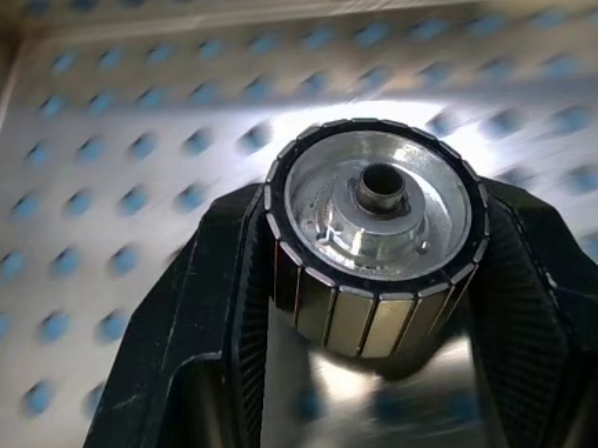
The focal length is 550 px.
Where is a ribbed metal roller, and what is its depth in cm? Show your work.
Pixel: (378, 217)
Edge pixels: (368, 120), (389, 355)
Span in pixels = sqrt((389 - 368)^2 + (355 - 120)^2) = 236 px
Real span ≈ 3.8 cm
Depth = focal length * real span / span in pixels = 550 * 3.8 / 236 = 8.9 cm
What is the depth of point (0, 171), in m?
0.14
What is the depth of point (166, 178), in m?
0.13
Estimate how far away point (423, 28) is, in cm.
13.9
